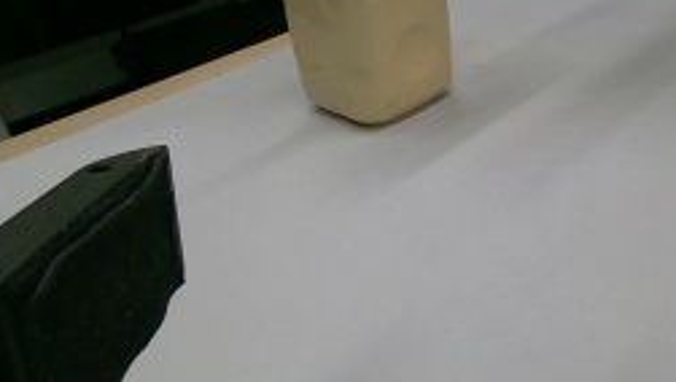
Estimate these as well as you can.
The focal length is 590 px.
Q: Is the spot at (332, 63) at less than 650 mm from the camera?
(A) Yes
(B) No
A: A
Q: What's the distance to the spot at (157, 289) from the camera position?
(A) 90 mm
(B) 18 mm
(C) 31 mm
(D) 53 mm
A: A
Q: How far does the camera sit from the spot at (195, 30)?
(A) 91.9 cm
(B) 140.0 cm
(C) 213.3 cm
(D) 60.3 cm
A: B
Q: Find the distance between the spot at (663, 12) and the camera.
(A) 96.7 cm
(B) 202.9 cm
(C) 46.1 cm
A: C
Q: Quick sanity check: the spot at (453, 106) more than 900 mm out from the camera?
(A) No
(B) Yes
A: A
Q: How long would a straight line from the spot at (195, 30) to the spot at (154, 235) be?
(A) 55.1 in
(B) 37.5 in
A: A
